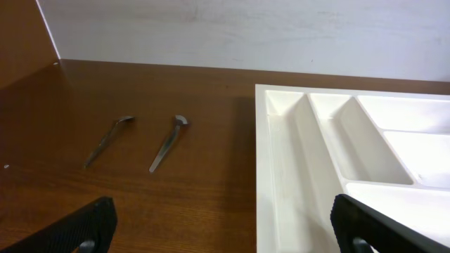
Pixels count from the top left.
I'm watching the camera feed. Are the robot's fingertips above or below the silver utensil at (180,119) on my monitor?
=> below
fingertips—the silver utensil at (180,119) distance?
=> roughly 0.335 meters
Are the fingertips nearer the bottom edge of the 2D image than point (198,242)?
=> no
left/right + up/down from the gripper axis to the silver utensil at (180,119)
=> 0.083 meters to the left, 0.099 meters down
